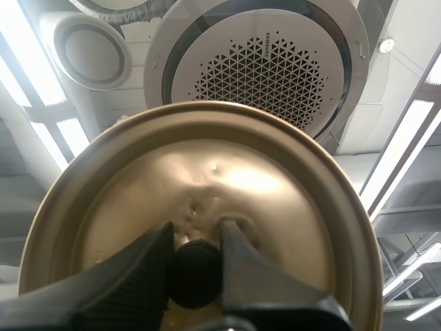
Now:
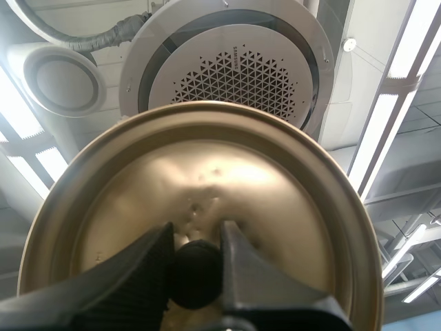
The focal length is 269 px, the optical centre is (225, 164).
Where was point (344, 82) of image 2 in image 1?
[378, 83]
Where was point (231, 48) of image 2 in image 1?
[264, 34]
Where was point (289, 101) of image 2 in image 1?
[317, 97]
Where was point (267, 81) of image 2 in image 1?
[296, 73]
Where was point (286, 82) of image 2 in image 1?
[317, 76]
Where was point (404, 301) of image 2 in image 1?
[407, 318]
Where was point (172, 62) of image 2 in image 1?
[202, 42]
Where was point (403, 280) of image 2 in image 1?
[408, 297]
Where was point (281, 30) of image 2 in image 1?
[318, 20]
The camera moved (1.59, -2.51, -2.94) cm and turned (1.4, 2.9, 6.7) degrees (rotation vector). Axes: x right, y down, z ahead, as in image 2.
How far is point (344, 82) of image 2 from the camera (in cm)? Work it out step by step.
In image 1: (378, 83)
Lens distortion: small
Without the rotation = (378, 83) rotated by (-1.4, -2.9, -6.7) degrees = (350, 76)
Disparity in x = 350 - 344 = 6 px, too small to triangulate
Estimated depth ≈ 142.5 cm
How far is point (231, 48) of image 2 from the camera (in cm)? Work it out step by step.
In image 1: (264, 34)
Lens distortion: small
Without the rotation = (264, 34) rotated by (-1.4, -2.9, -6.7) degrees = (235, 40)
Disparity in y = 40 - 48 = -8 px, too small to triangulate
Estimated depth ≈ 115.0 cm
